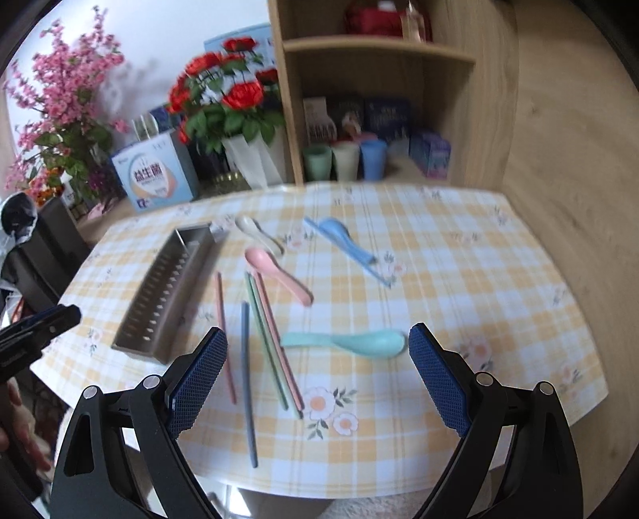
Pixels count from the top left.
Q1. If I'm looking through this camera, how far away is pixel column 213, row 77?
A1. 13.3 inches

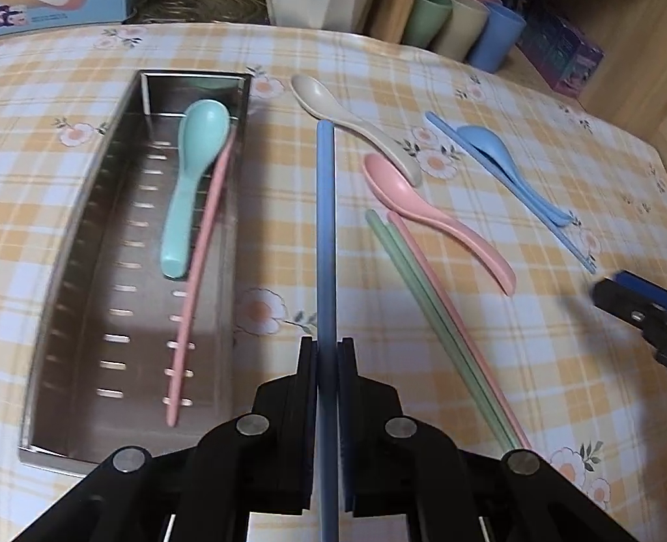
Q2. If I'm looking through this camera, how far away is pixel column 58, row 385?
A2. 6.2 inches

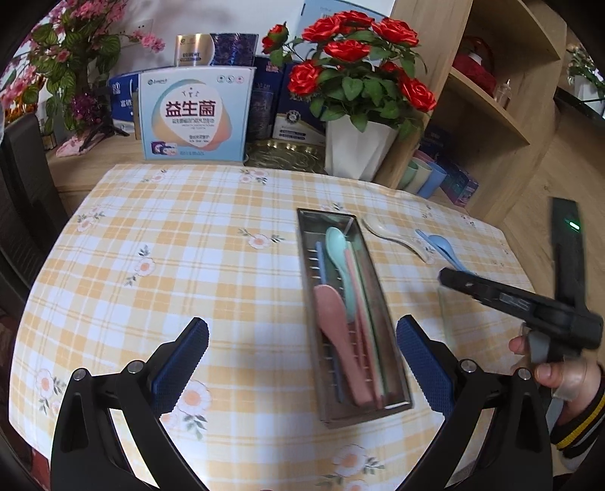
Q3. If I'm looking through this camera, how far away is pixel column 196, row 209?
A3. 13.8 inches

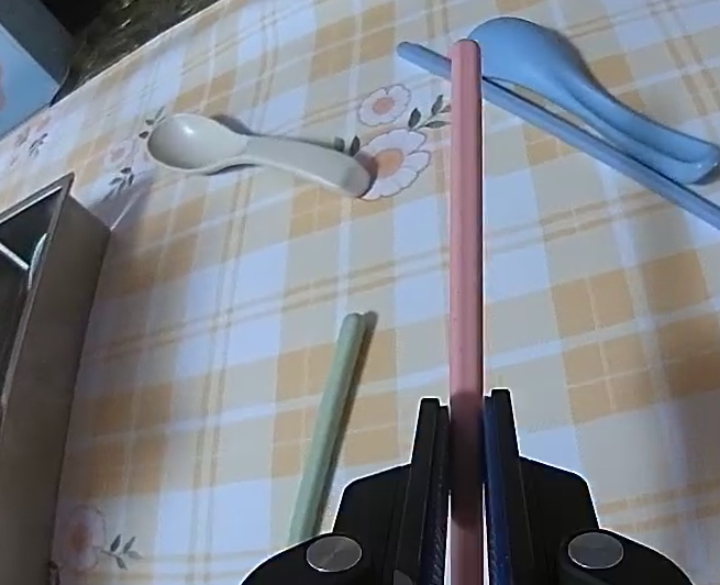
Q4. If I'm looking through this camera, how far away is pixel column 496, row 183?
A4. 9.9 inches

